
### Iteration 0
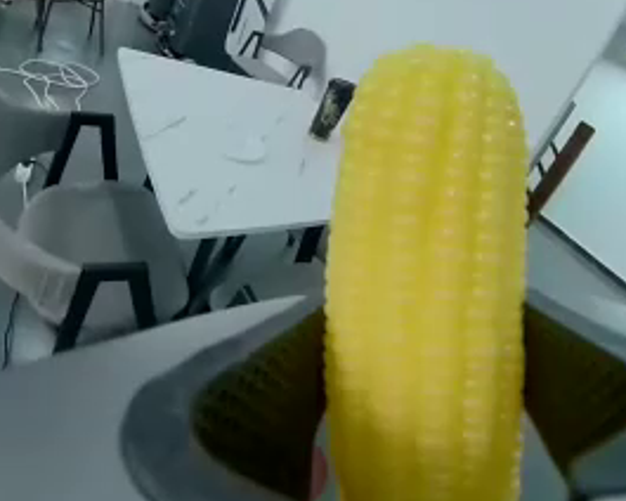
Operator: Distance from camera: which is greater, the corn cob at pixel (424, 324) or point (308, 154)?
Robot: point (308, 154)
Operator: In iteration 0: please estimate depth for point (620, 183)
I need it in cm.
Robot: about 297 cm
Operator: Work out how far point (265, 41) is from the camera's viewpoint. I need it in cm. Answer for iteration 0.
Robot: about 233 cm

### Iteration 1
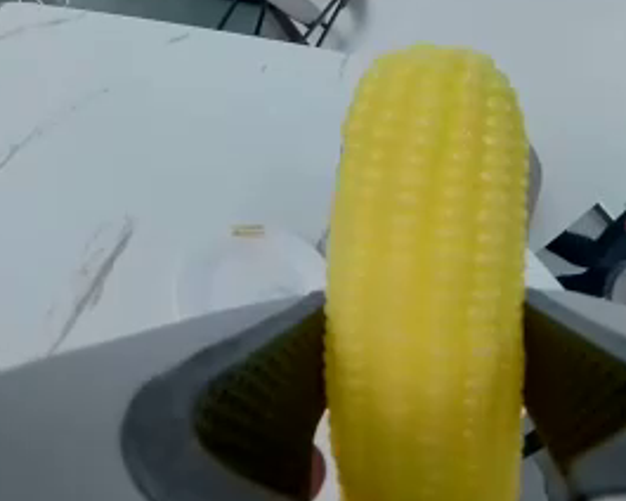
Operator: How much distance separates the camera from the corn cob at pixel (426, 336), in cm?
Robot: about 9 cm
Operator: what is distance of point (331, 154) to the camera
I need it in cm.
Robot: about 50 cm
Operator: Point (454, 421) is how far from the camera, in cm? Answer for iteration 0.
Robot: about 9 cm
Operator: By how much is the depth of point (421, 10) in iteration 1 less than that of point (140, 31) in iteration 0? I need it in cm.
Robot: 149 cm
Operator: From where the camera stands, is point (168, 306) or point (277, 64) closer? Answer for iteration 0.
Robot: point (168, 306)
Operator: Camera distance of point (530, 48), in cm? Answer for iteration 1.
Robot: about 106 cm
